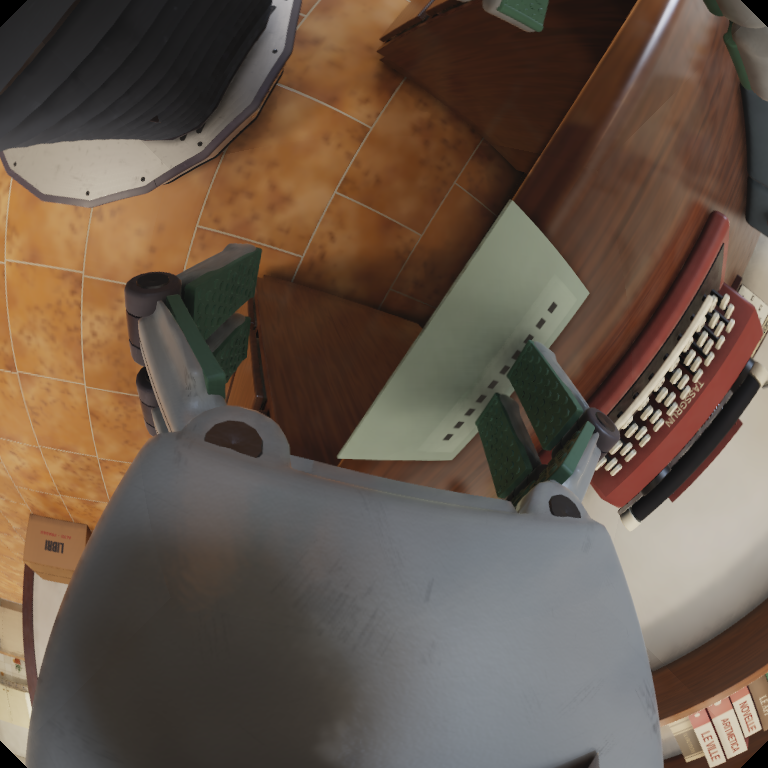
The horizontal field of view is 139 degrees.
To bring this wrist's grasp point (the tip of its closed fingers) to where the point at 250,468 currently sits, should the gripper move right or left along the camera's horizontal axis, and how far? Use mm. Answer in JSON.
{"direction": "left", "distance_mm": 16}

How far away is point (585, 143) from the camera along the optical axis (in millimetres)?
82

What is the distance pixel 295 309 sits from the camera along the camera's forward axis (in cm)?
68.6

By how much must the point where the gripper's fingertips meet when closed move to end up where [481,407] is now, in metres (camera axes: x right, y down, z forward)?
(0.051, 0.028, 0.031)

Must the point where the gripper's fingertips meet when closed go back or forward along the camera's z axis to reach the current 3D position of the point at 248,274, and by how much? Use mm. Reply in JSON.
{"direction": "back", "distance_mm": 28}

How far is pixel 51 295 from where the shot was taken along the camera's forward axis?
19.80 inches

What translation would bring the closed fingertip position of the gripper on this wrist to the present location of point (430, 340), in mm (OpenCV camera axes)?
(17, 0, -16)

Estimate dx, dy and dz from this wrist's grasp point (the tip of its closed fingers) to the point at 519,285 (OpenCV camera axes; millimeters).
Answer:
(52, -22, -18)

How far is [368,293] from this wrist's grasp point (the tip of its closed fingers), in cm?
87.6

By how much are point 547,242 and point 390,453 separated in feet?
0.39

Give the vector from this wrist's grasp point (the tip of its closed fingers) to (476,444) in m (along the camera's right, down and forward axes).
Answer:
(0.058, 0.054, 0.062)

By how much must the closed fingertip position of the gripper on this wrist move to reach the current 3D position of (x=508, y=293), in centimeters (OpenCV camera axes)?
(4.8, -1.9, -1.7)

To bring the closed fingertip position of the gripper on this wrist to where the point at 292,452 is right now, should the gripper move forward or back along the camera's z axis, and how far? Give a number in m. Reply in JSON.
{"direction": "forward", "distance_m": 0.241}

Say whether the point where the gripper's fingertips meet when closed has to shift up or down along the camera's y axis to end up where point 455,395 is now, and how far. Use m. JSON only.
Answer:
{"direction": "down", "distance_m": 0.021}

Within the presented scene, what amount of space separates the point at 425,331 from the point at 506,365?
56mm

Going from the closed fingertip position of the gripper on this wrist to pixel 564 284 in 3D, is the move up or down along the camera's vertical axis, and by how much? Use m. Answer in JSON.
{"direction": "up", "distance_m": 0.028}

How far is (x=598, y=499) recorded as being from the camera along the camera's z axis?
0.58m

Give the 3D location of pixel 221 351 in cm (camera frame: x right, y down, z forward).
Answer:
(-5.7, -1.1, 10.0)

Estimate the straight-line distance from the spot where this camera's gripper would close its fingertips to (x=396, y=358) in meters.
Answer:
0.62

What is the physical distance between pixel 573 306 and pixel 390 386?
10.0cm
